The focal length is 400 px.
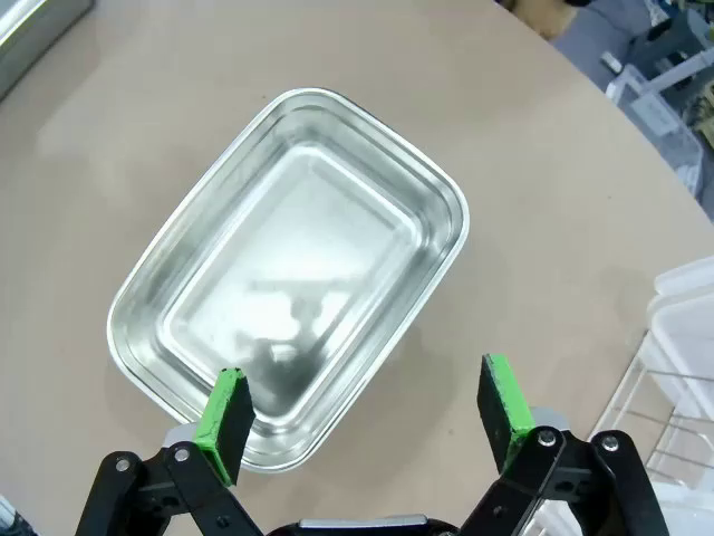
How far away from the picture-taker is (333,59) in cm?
26.5

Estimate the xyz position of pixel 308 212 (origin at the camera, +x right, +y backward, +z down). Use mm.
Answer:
(-31, -253, -40)

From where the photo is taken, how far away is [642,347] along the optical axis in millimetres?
269

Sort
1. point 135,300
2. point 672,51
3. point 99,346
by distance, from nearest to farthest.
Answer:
point 135,300 < point 99,346 < point 672,51

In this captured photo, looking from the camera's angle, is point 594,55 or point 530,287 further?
point 594,55

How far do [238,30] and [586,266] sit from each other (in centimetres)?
31.9

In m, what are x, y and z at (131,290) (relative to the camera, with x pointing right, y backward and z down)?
(-0.117, -0.189, 0.008)

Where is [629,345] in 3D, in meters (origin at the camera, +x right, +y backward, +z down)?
(0.225, -0.281, 0.057)

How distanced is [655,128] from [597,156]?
60.45 inches

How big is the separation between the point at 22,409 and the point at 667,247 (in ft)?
1.807

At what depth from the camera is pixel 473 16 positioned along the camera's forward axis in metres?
0.287

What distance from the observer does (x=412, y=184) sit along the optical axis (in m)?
0.239

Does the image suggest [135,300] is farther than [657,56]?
No

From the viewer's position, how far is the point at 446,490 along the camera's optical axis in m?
0.250

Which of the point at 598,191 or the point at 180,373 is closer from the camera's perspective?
the point at 180,373

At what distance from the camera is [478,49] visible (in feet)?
0.930

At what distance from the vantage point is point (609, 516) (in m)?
0.068

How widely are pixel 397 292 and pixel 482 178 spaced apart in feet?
0.338

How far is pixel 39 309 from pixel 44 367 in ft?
0.134

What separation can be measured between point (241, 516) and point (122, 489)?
0.031m

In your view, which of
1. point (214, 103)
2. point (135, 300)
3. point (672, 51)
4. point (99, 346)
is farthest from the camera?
point (672, 51)

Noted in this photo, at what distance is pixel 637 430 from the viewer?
274 mm

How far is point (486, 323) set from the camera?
0.866 ft
